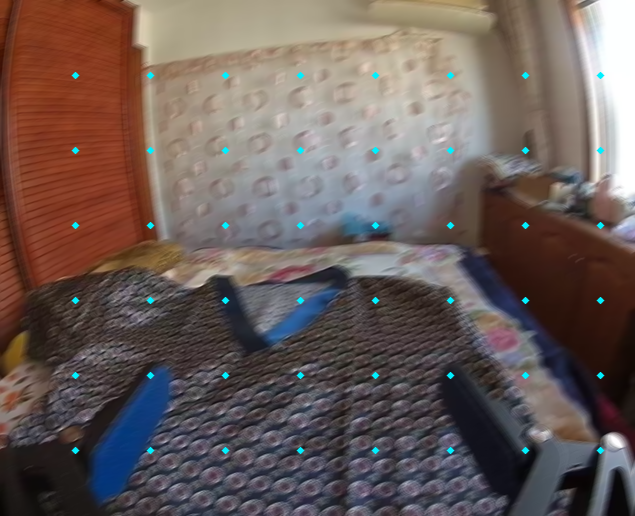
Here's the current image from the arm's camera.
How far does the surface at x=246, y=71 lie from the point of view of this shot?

Around 6.5 ft.

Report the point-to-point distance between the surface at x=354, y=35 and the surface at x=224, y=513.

Around 8.1 ft.

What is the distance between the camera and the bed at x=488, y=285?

Around 3.6 ft.

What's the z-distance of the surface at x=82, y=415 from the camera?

Around 0.8 ft.

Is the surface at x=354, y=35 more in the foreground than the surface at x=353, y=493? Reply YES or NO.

NO.

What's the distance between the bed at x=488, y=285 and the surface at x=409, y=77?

Around 5.1 ft.

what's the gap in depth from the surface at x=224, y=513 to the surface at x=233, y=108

Around 6.2 ft.

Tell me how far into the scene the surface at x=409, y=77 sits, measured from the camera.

Around 6.3 ft.

